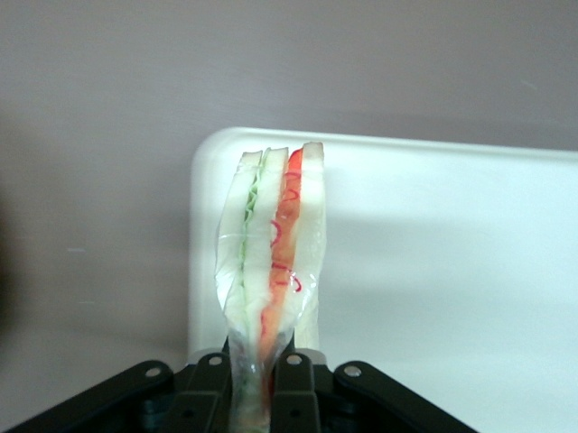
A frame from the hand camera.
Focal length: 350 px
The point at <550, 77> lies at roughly 26 centimeters from the camera.
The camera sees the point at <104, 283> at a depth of 28 centimeters.
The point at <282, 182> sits 15 centimeters from the camera.
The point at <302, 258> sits 14 centimeters from the camera.
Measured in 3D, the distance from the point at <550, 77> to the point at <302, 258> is 26 centimeters.
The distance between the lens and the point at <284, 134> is 26 centimeters.
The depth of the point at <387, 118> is 26 centimeters.
